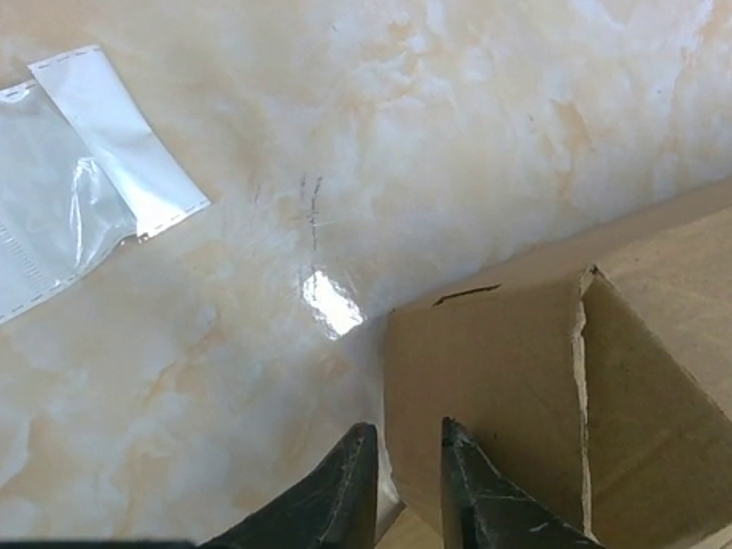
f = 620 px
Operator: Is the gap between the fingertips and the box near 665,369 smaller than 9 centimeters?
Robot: Yes
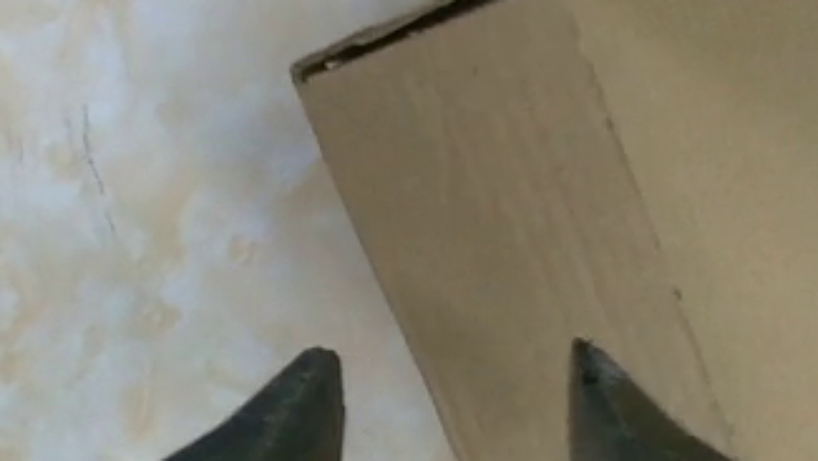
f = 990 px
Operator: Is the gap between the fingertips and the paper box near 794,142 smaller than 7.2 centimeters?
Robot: No
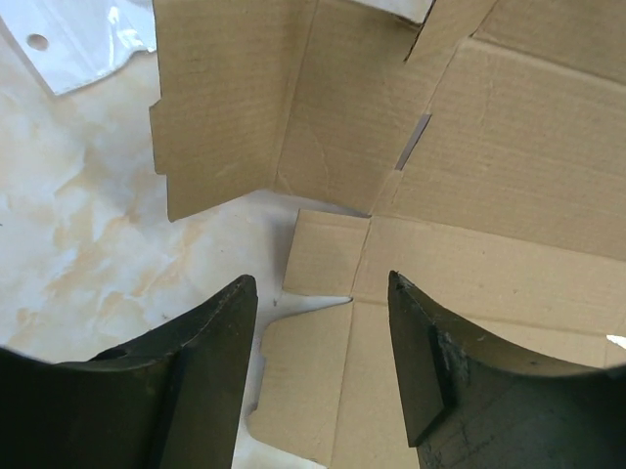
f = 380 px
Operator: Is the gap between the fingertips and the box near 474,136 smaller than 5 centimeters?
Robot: No
